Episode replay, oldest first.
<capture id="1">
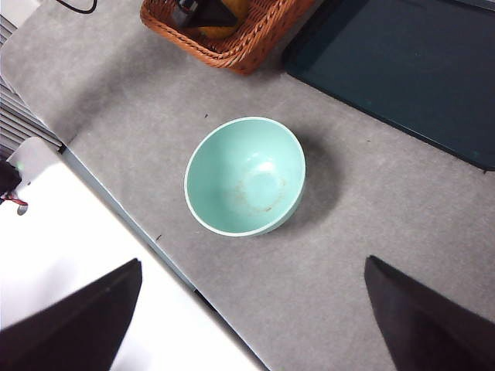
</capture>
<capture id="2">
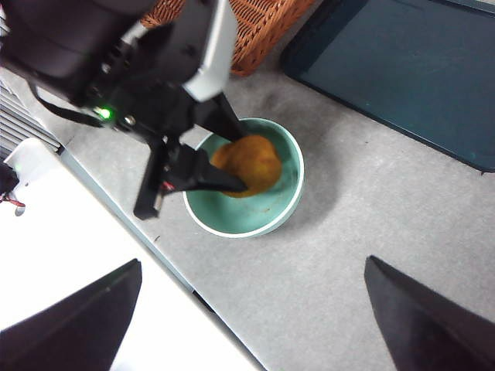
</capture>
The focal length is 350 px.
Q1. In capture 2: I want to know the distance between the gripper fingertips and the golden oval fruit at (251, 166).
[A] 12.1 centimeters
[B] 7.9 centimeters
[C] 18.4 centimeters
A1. [C] 18.4 centimeters

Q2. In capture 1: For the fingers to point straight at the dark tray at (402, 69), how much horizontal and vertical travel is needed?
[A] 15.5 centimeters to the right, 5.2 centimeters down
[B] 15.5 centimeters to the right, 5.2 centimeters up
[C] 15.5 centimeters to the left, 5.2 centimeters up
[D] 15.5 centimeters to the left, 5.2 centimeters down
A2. [B] 15.5 centimeters to the right, 5.2 centimeters up

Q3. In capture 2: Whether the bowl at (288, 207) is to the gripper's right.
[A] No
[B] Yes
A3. [B] Yes

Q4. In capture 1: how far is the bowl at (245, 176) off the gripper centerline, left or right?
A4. 0.9 centimeters to the left

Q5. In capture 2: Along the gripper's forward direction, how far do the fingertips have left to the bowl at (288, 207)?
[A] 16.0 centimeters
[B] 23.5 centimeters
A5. [A] 16.0 centimeters

